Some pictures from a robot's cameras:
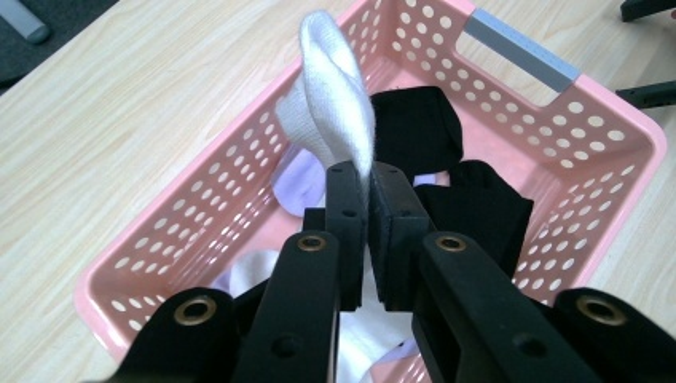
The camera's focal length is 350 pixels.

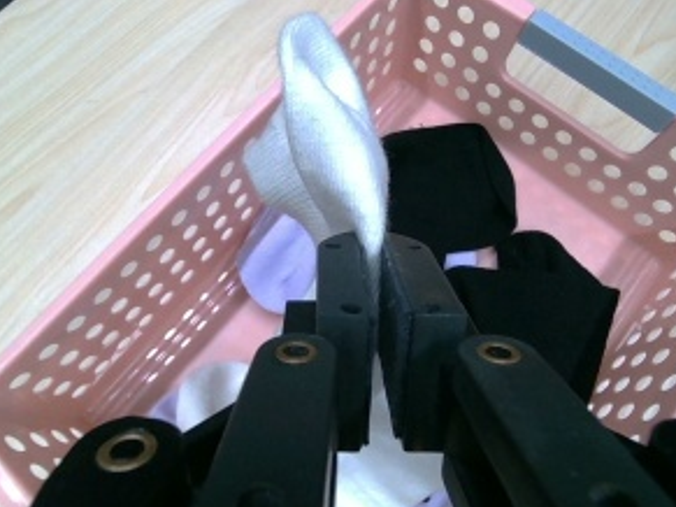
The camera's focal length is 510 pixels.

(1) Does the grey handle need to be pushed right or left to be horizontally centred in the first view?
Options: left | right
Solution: left
